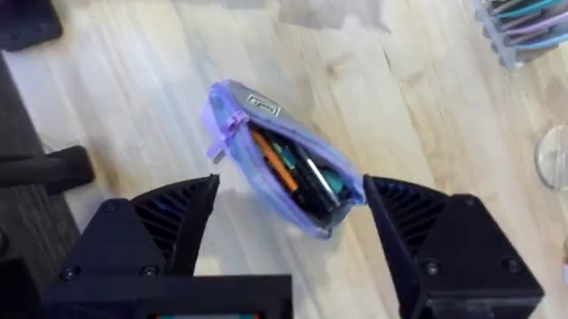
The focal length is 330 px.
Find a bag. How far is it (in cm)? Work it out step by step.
Pixel: (306, 181)
Opposite edges: (208, 100), (346, 214)
Apparent span = sqrt((346 - 208)^2 + (214 - 100)^2) = 179 px
True span: about 21.0 cm
Distance from the camera = focal length * true span / apparent span = 330 * 21.0 / 179 = 38.7 cm
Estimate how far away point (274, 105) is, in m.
0.39
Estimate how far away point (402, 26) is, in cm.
45.7
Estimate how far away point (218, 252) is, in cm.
41.2
